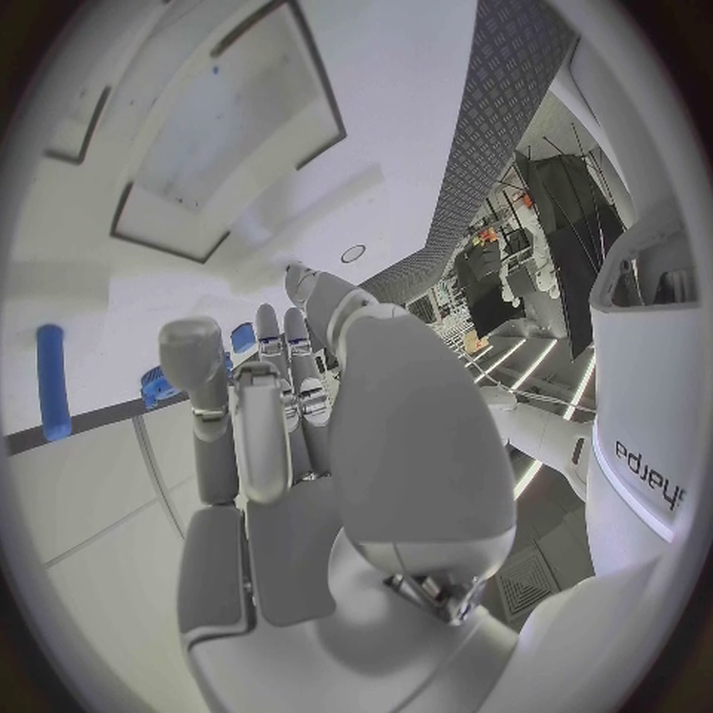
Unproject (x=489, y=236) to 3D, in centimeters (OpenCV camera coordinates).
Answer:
(110.4, -75.3, 124.1)

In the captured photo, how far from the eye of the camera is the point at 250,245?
94 mm

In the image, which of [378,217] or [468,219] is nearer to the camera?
[378,217]

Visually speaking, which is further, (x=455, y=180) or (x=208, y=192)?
(x=455, y=180)

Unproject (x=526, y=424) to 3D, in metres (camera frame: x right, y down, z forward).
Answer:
(0.392, 0.121, 0.329)

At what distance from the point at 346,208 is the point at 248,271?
2.66 inches

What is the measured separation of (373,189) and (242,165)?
75mm

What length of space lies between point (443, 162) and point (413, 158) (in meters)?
0.028

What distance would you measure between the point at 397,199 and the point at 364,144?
0.180 ft

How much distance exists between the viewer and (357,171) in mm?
81

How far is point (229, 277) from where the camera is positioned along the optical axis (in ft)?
0.353

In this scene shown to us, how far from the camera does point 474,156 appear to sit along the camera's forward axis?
99 millimetres

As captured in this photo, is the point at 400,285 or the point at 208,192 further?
the point at 400,285

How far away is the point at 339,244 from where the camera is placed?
0.444ft

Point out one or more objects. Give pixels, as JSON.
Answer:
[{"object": "blue peg", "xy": [54, 381]}]

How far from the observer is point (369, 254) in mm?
174

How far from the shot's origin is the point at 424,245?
0.729ft

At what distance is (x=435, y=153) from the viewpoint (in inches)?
3.38
